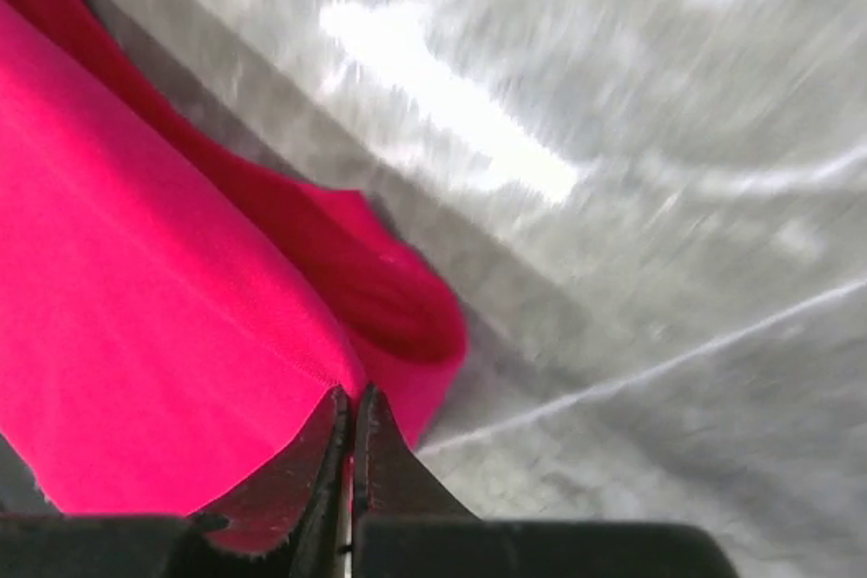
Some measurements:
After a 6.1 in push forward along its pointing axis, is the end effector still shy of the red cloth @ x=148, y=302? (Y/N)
N.
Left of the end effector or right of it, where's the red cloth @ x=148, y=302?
Left.
